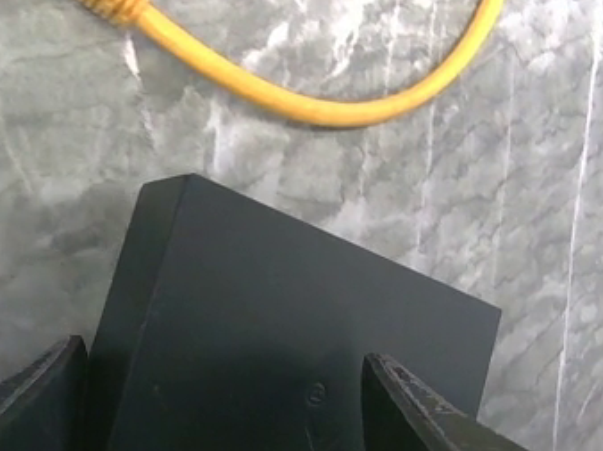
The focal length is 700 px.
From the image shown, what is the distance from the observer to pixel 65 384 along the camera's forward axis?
4.80 inches

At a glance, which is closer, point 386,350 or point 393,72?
point 386,350

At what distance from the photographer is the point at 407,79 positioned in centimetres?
20.9

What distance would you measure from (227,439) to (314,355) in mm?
27

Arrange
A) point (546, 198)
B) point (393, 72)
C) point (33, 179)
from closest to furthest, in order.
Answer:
point (33, 179), point (393, 72), point (546, 198)

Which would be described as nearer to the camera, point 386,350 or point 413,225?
point 386,350

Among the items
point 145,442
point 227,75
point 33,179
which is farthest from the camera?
point 227,75

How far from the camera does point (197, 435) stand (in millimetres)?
133

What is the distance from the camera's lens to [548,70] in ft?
0.810

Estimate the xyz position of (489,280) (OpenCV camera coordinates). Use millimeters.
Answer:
(60, 18, 227)

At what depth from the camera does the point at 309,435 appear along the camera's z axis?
5.84 inches

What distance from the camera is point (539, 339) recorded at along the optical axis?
0.240 metres

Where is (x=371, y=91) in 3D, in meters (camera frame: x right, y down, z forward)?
(0.019, -0.037, 0.201)

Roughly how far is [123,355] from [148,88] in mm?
66

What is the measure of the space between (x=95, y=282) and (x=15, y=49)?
52 millimetres

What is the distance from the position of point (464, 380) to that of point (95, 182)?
102 mm

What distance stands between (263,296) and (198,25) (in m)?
0.070

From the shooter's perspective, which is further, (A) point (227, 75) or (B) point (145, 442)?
(A) point (227, 75)

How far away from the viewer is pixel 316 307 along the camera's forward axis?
0.151m

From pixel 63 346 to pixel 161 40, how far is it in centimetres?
7.0

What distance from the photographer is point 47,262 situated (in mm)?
147

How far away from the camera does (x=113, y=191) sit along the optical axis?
6.16 inches

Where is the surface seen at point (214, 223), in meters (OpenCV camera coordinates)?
(-0.017, 0.000, 0.137)
